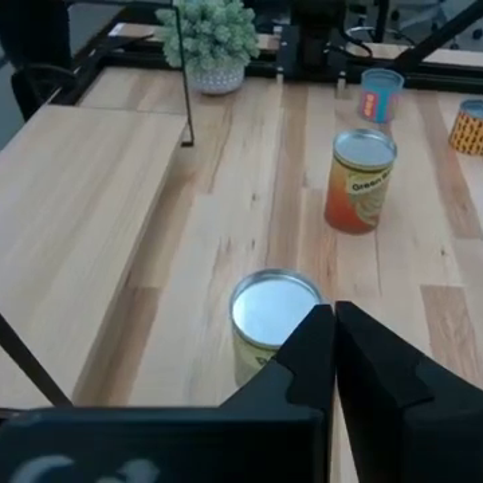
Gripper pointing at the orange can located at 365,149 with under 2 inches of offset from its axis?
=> no
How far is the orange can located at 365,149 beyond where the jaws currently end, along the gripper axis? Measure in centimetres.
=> 36.2
